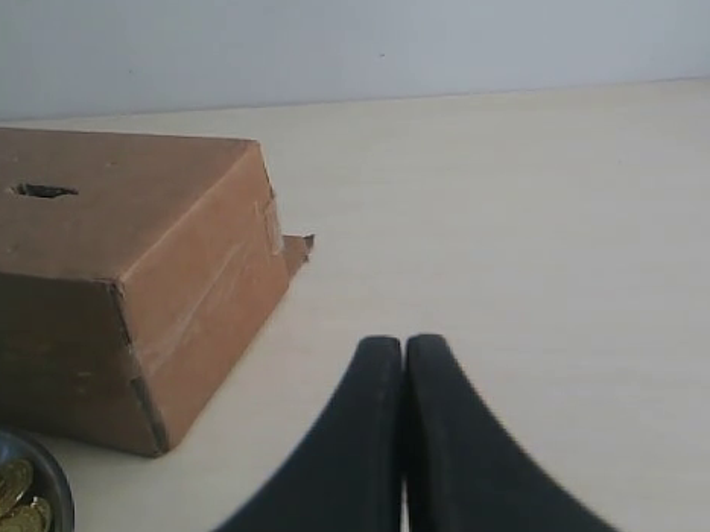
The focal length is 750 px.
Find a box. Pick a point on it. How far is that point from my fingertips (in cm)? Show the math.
Where the fingertips would meet: pixel (404, 393), depth ≈ 12.0 cm
Box: pixel (93, 281), depth ≈ 31.3 cm
Forward = object depth - fingertip depth = 31.3 - 12.0 = 19.3 cm
Right of the fingertips ≈ -12.6 cm
Down from the fingertips ≈ 0.7 cm
Distance = √(forward² + right² + down²) = √(19.3² + (-12.6)² + 0.7²) = 23.1 cm
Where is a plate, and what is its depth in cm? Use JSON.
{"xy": [47, 479], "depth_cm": 33.9}
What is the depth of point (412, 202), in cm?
53.6
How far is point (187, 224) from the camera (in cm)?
35.3
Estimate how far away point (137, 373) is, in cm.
33.4
